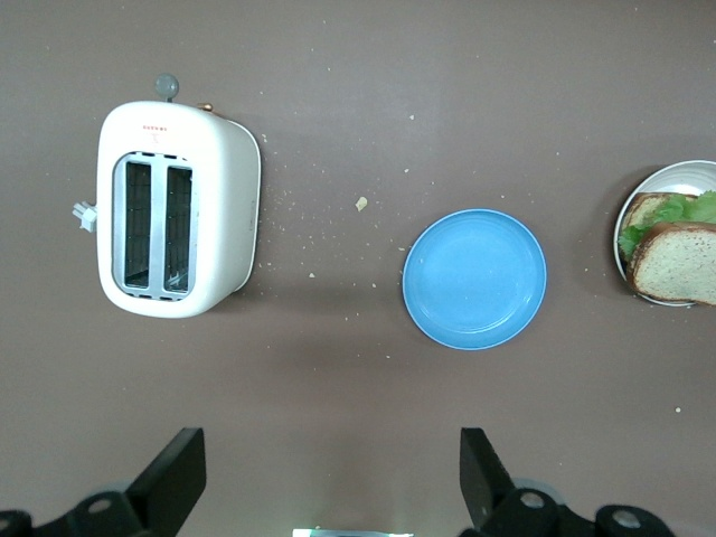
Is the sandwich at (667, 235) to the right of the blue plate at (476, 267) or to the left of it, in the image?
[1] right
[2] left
1
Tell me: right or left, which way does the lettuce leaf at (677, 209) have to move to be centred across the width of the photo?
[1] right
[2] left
2
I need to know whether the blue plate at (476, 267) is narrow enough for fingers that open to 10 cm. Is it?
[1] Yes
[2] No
2
